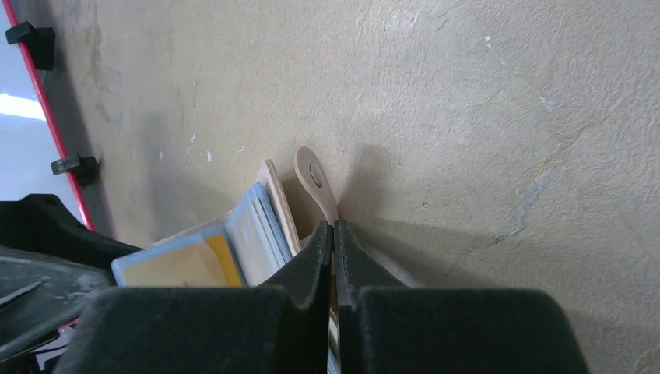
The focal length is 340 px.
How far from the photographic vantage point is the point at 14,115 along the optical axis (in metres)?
0.356

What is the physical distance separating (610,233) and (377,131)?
84mm

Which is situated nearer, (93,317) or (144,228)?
(93,317)

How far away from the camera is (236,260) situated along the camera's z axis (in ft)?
0.627

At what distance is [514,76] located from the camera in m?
0.104

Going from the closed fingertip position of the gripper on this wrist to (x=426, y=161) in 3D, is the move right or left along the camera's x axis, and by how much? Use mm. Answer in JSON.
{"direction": "right", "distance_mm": 35}

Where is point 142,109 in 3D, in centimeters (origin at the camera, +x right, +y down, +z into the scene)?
(-15.8, -6.8, 27.4)

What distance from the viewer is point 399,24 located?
12.5cm

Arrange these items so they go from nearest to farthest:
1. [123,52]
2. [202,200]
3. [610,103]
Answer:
[610,103]
[202,200]
[123,52]

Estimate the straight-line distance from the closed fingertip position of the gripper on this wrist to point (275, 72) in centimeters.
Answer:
8.4

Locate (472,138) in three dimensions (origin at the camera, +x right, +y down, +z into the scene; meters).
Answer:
(0.046, -0.019, 0.115)

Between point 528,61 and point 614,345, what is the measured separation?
0.088 metres

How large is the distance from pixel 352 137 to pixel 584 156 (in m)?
0.083

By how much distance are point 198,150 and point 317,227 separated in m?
0.137

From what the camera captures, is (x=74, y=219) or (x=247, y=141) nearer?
(x=247, y=141)

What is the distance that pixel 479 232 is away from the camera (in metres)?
0.118

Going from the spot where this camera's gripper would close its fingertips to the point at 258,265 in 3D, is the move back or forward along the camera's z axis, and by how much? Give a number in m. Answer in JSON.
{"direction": "forward", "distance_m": 0.027}

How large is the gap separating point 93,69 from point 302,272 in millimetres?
368

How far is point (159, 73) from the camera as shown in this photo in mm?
248

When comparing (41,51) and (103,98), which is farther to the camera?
(41,51)

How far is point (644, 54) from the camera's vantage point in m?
0.085

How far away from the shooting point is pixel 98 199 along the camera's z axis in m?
0.389

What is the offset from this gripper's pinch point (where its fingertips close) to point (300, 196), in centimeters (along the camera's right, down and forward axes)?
(-1.6, -1.3, 2.3)

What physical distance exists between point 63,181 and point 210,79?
26.7 cm

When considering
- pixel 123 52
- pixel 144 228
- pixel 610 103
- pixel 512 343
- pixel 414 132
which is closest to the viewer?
pixel 512 343

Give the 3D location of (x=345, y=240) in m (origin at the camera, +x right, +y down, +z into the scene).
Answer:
(0.003, 0.016, 0.114)

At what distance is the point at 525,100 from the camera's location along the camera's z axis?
103 millimetres
